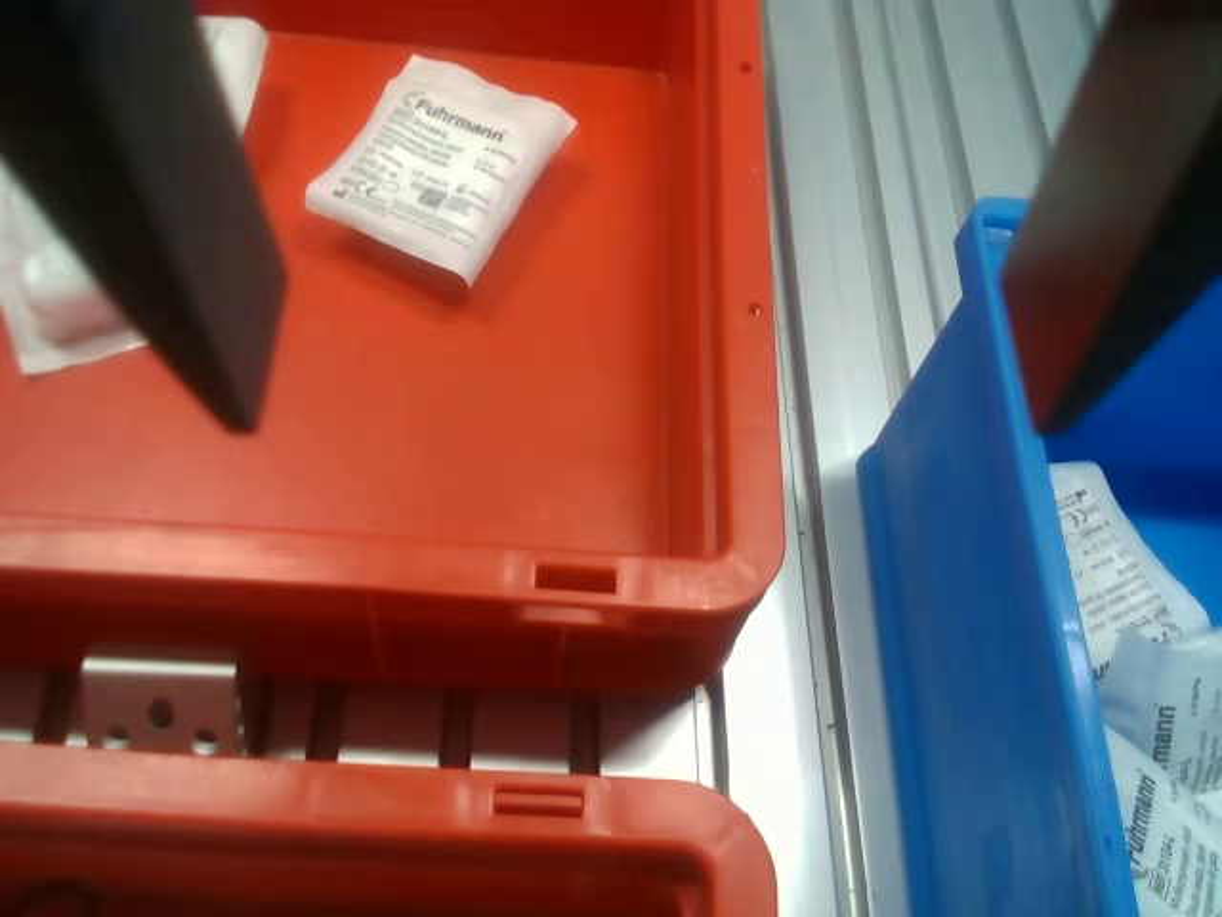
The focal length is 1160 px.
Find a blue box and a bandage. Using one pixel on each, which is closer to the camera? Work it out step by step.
Blue box: at (955, 631), depth ~ 32.9 cm
Bandage: at (442, 163), depth ~ 43.1 cm
Compare the depths: 32.9 < 43.1
Closer to the camera: blue box
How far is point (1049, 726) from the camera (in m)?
0.263
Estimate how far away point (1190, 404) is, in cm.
38.9
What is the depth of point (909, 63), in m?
0.530
